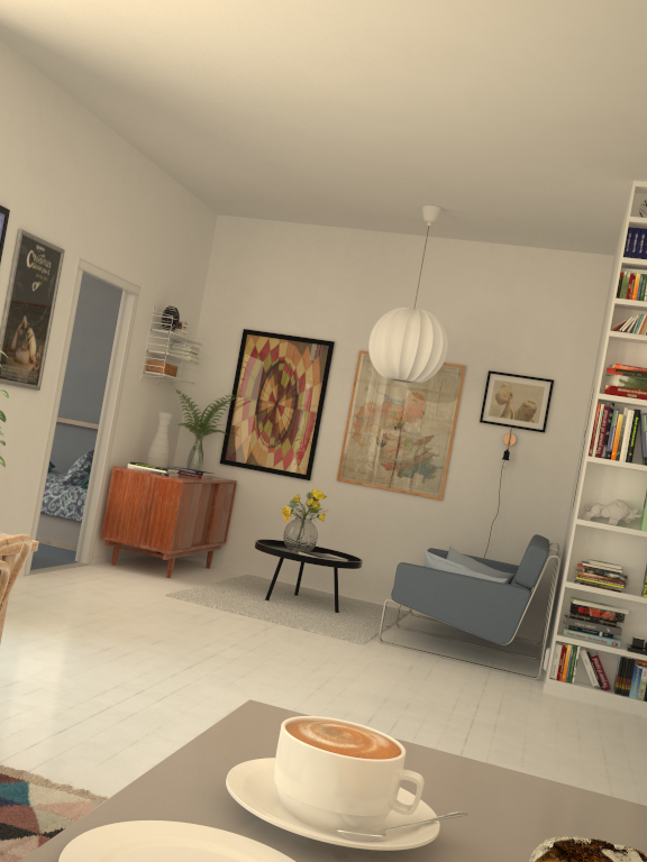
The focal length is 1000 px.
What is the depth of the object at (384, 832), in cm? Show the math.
Endpoints: (337, 833), (466, 814)
Real span ≈ 9.3 cm
Apparent span = sqrt((466 - 337)^2 + (833 - 814)^2) = 130 px
Distance from the camera = focal length * real span / apparent span = 1000 * 9.3 / 130 = 71.5 cm
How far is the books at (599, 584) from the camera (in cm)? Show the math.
Endpoints: (575, 579), (623, 588)
Real span ≈ 27.6 cm
Apparent span = sqrt((623 - 575)^2 + (588 - 579)^2) = 49 px
Distance from the camera = focal length * real span / apparent span = 1000 * 27.6 / 49 = 563.3 cm
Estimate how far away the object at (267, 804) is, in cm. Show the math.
Endpoints: (225, 779), (433, 839)
Real span ≈ 16.2 cm
Apparent span = sqrt((433 - 225)^2 + (839 - 779)^2) = 216 px
Distance from the camera = focal length * real span / apparent span = 1000 * 16.2 / 216 = 75.0 cm
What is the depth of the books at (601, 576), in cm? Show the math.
Endpoints: (578, 572), (626, 580)
Real span ≈ 27.3 cm
Apparent span = sqrt((626 - 578)^2 + (580 - 572)^2) = 49 px
Distance from the camera = focal length * real span / apparent span = 1000 * 27.3 / 49 = 557.1 cm
